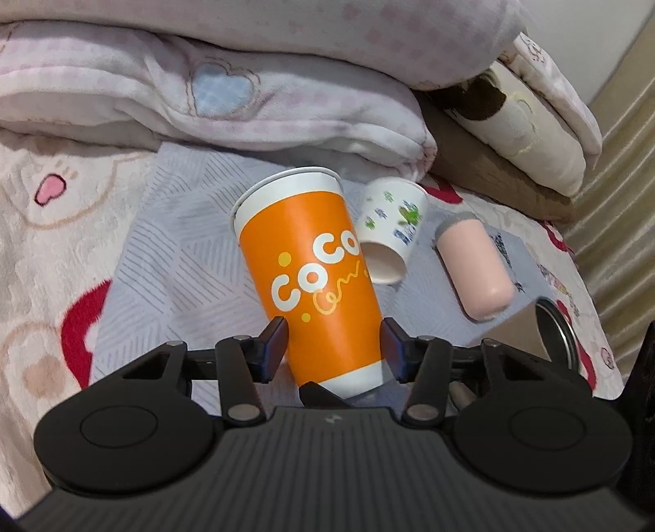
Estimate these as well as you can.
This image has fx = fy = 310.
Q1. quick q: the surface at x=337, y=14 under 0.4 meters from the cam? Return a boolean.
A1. True

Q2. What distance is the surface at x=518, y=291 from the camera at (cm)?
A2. The depth is 39 centimeters.

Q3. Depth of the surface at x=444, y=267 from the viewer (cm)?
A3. 33 centimeters, roughly.

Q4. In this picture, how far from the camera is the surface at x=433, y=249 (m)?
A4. 0.35 meters from the camera.

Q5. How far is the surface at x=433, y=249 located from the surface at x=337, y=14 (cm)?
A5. Estimated: 27 centimeters.

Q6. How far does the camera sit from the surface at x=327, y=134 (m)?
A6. Around 0.28 meters.

